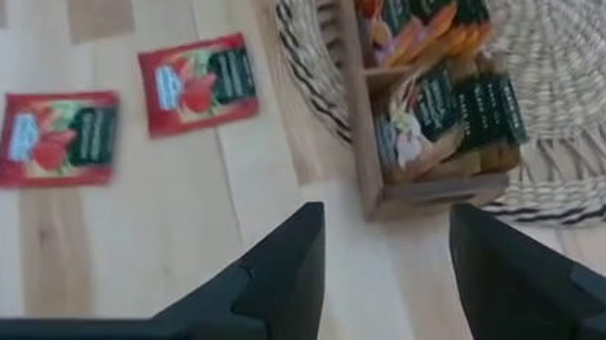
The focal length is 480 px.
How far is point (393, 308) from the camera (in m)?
0.294
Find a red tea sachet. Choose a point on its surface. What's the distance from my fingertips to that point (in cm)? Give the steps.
Where the fingertips would meet: pixel (389, 218), depth ≈ 10.9 cm
Red tea sachet: pixel (58, 128), depth ≈ 31.9 cm
Forward = object depth − fingertip depth = 31.9 − 10.9 = 21.0 cm
Right of the fingertips ≈ -20.2 cm
Down from the fingertips ≈ -2.4 cm
Total distance = √(forward² + right² + down²) = √(21.0² + (-20.2)² + (-2.4)²) = 29.2 cm
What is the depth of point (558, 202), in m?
0.317
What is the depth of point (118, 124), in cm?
32.5
